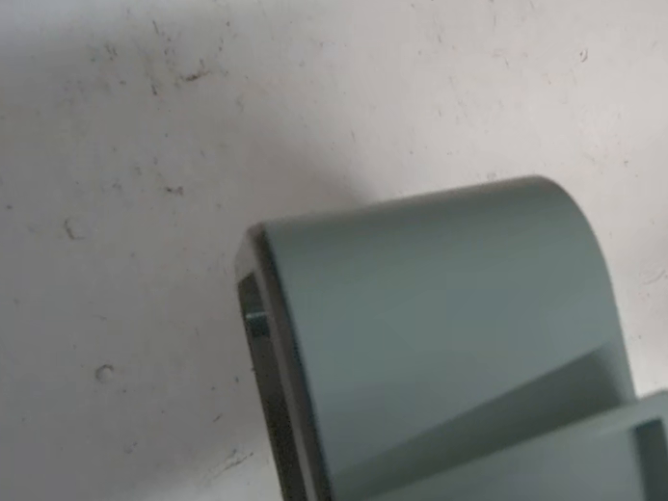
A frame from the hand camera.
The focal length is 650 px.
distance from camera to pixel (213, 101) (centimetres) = 17.3
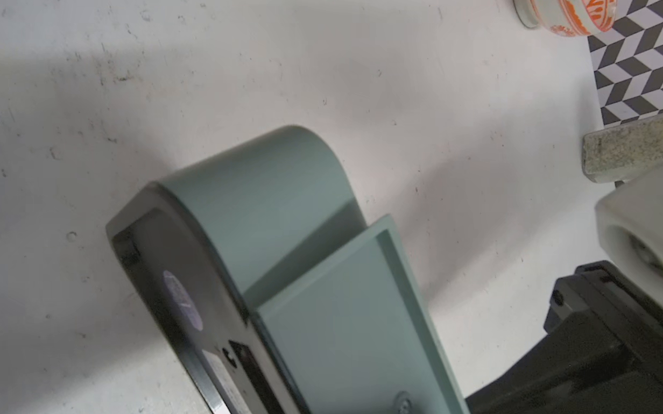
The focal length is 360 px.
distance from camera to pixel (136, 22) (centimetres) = 15.5
